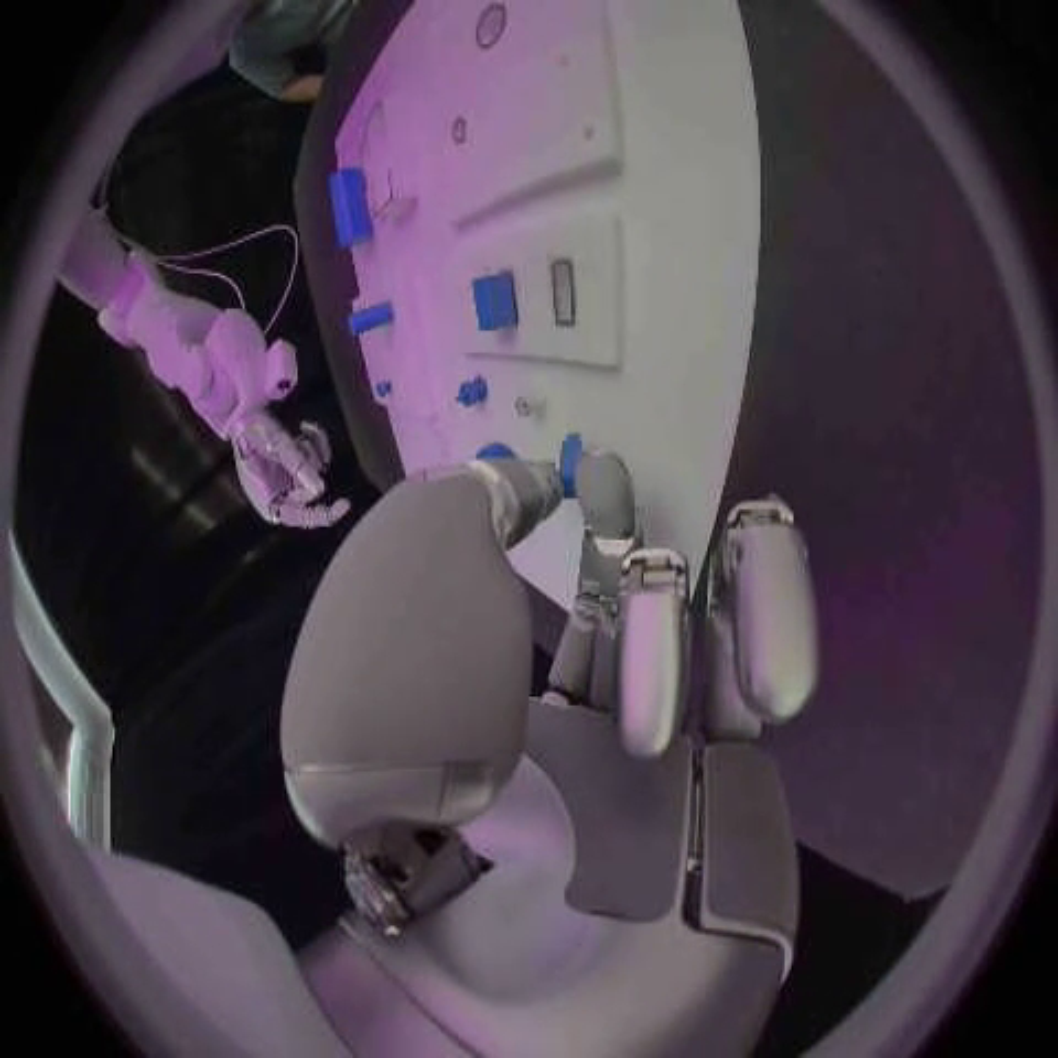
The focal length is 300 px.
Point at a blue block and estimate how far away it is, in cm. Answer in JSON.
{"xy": [494, 296], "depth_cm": 12.6}
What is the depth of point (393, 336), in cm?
23.5
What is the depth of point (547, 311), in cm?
12.7
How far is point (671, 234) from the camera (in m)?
0.08
